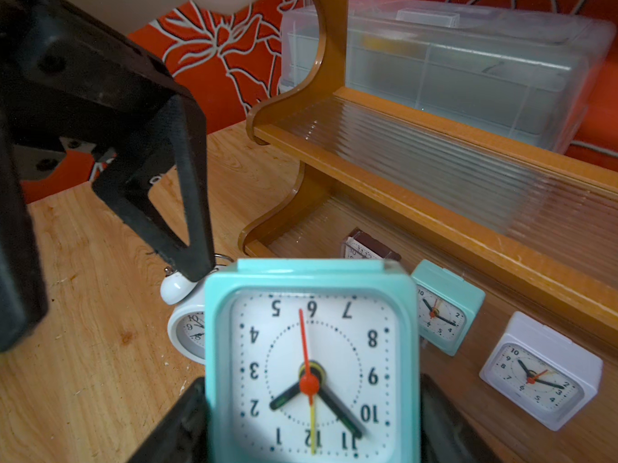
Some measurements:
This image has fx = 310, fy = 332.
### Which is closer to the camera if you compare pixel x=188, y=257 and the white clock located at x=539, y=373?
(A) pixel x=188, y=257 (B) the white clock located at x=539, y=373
A

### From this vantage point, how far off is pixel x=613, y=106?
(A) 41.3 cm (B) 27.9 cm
A

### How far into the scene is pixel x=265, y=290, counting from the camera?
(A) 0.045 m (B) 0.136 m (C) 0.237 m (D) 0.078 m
D

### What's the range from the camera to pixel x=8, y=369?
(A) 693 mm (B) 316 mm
B

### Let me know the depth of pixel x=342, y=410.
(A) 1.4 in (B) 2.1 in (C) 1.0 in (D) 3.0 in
D

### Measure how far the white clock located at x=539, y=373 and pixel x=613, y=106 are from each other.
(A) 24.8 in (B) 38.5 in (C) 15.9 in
C

